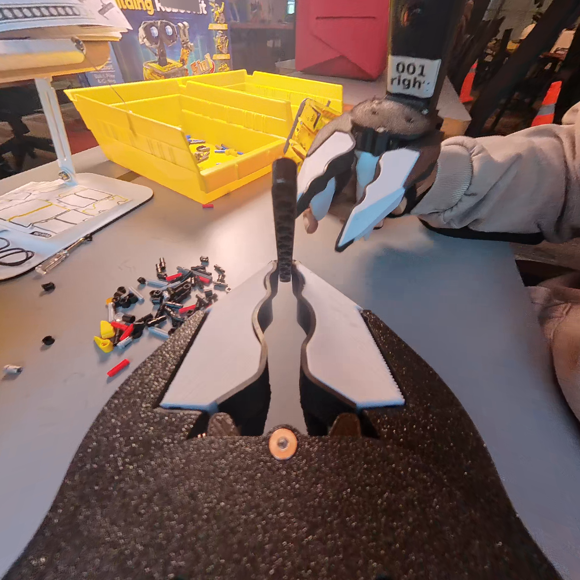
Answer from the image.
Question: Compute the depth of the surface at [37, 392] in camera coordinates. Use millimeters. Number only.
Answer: 179

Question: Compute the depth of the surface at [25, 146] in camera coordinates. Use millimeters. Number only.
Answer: 1829

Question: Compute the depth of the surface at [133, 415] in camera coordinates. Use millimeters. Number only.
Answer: 61

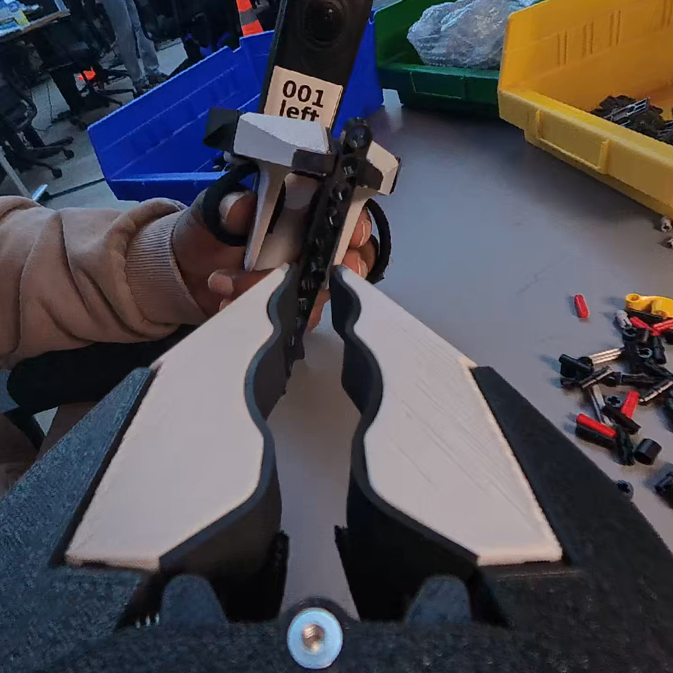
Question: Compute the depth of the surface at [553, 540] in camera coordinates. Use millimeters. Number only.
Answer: 67

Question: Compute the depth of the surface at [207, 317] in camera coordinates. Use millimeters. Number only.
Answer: 292

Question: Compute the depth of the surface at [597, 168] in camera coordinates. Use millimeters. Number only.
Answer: 325

